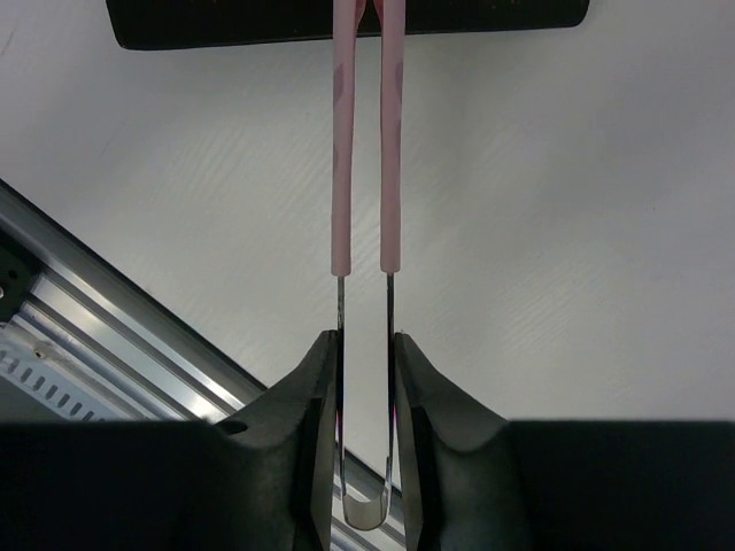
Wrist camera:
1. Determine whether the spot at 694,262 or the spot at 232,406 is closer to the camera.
the spot at 694,262
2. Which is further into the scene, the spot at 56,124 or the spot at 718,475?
the spot at 56,124
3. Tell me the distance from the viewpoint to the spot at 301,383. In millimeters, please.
97 millimetres
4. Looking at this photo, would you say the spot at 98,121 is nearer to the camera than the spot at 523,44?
no
